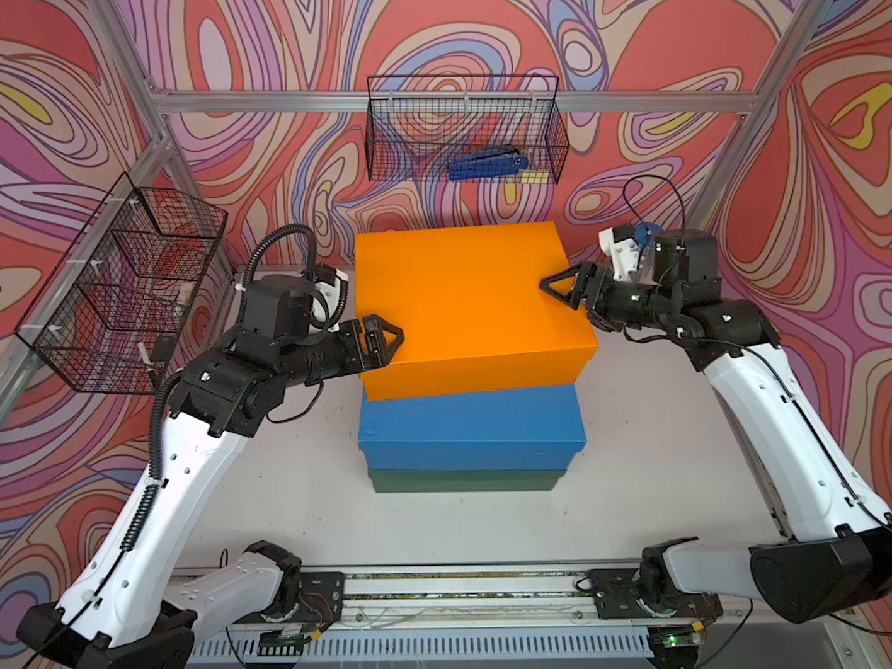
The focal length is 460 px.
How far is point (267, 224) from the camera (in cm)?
116.2
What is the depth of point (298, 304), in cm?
48.1
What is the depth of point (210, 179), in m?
1.05
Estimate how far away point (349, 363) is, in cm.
57.0
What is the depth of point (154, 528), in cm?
38.6
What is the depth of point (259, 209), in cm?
112.1
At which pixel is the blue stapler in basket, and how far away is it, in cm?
(513, 162), 87.9 cm
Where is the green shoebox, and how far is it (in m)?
(384, 480), 0.803 m
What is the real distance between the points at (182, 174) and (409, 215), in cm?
51.7
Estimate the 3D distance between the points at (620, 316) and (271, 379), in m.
0.46
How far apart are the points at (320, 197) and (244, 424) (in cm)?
77.7
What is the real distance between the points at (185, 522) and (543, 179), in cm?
75.7
